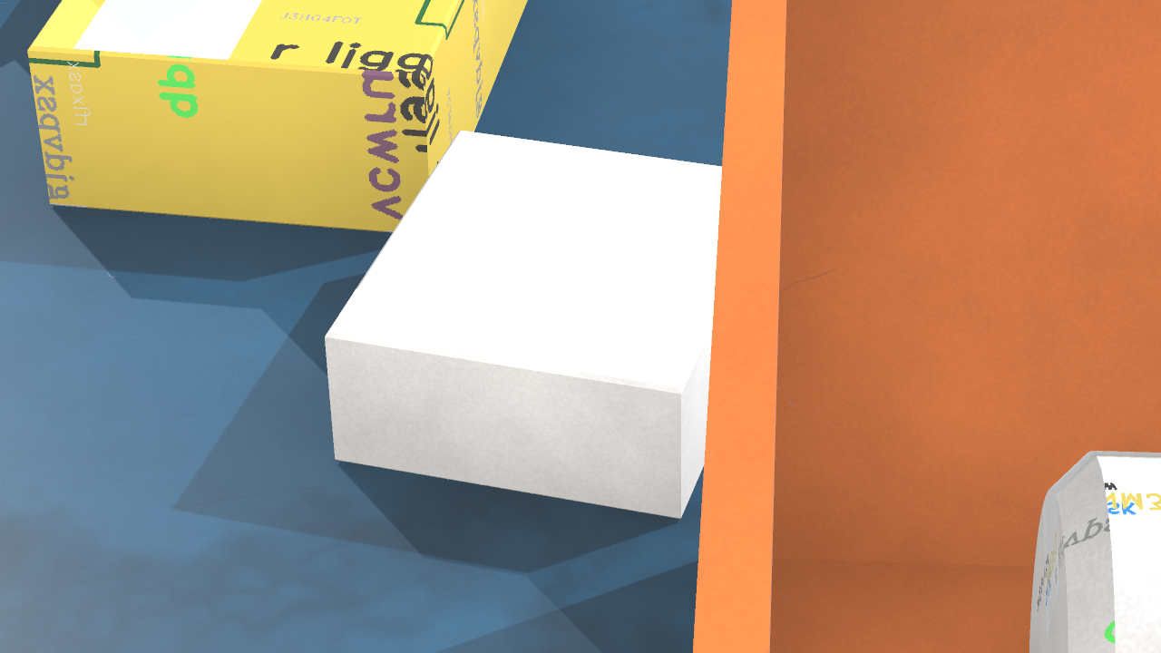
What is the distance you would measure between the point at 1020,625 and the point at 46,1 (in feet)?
1.08

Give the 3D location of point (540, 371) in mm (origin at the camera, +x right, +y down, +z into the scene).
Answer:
(-8, 8, 529)

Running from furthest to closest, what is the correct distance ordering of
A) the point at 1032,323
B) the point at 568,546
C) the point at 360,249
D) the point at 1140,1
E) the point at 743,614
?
the point at 360,249 → the point at 568,546 → the point at 1032,323 → the point at 1140,1 → the point at 743,614

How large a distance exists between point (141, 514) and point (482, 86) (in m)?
0.17

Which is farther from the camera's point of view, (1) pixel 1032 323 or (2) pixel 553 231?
(2) pixel 553 231

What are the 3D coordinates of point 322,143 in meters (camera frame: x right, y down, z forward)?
(-0.056, -0.040, 0.614)

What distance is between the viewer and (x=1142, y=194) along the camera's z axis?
475 millimetres

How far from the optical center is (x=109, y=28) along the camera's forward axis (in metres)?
0.62

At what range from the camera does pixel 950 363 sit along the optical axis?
0.50 meters

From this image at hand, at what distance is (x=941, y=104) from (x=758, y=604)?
0.22 m

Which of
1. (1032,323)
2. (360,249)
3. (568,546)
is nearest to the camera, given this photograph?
(1032,323)

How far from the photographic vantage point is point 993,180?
18.71 inches

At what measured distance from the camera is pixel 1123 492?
1.370ft

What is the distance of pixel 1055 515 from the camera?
0.43 metres

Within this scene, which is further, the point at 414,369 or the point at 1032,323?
the point at 414,369

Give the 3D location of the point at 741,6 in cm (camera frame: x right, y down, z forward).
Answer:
(2.0, -4.0, 35.1)

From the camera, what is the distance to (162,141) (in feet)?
2.04

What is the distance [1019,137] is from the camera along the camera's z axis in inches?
18.51

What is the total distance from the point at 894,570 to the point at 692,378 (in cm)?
5.2

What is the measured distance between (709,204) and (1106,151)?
121mm

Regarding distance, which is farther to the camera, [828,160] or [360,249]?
[360,249]

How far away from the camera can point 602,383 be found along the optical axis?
526 mm
